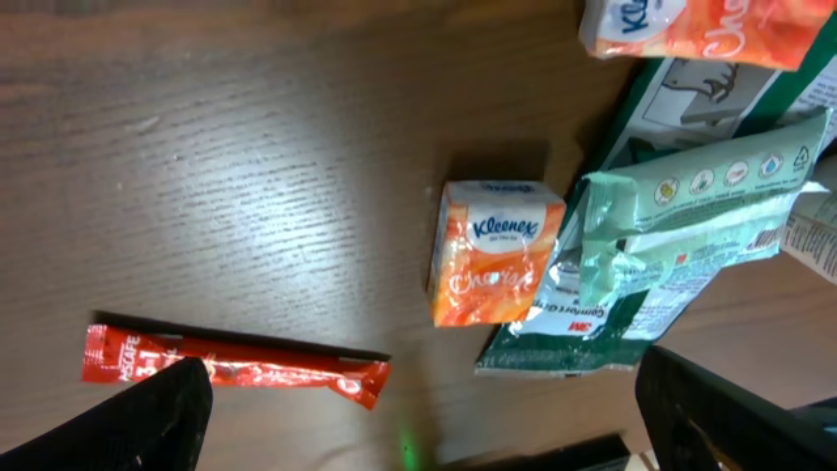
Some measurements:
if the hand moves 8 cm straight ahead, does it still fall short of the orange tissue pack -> yes
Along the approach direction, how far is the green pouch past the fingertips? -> 10.6 cm forward.
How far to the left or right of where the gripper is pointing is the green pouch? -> Close to 10.9 cm right.
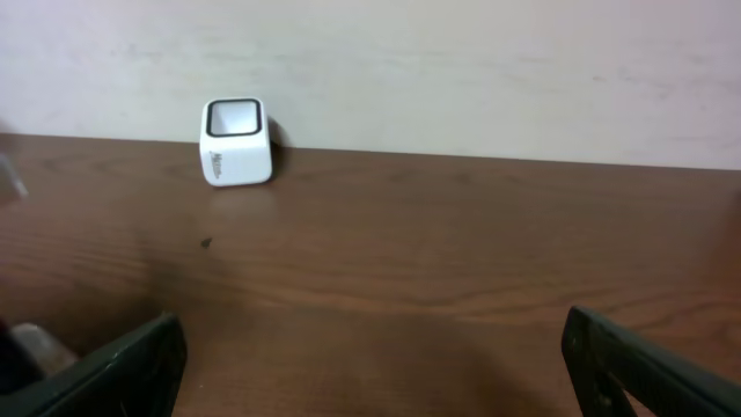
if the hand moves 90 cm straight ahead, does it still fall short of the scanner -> no
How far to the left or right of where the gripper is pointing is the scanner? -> Close to 16.5 cm left.
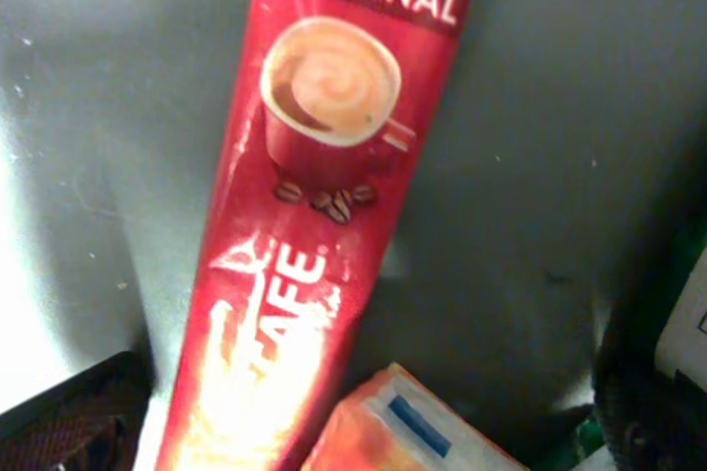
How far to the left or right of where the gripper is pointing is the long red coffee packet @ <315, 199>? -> Close to 0.8 cm left.
